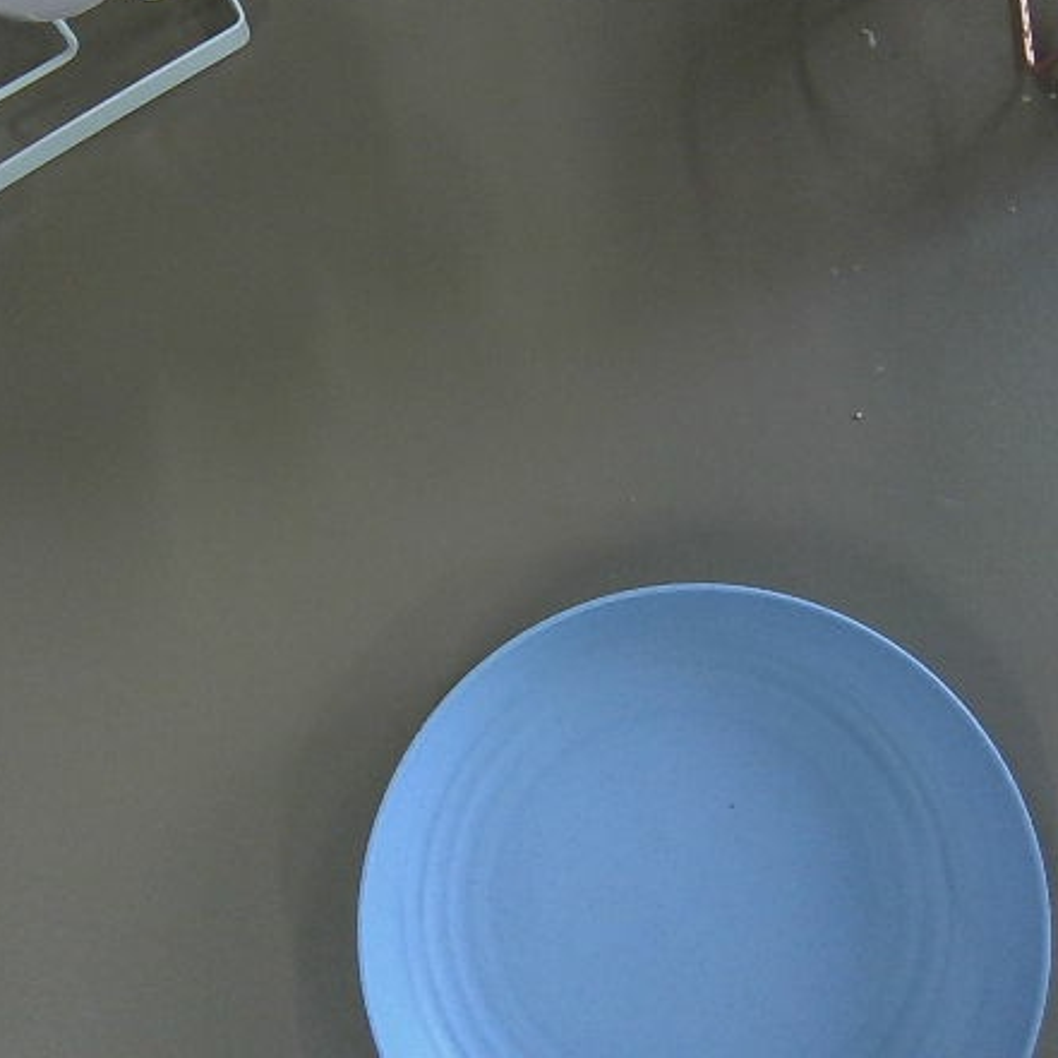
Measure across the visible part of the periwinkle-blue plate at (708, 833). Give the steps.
Actual size ≈ 21.9 cm
Opposite edges: (375, 820), (1032, 820)
Size in the image = 1032 − 375 = 657 px
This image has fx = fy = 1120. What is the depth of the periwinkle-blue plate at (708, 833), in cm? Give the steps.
Depth = focal length × actual size ÷ size in the image = 1120 × 21.9 ÷ 657 = 37.3 cm
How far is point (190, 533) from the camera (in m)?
0.400
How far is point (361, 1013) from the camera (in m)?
0.391
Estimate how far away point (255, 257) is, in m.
0.405
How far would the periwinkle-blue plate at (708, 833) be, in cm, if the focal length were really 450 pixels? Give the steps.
Depth = focal length × actual size ÷ size in the image = 450 × 21.9 ÷ 657 = 15.0 cm
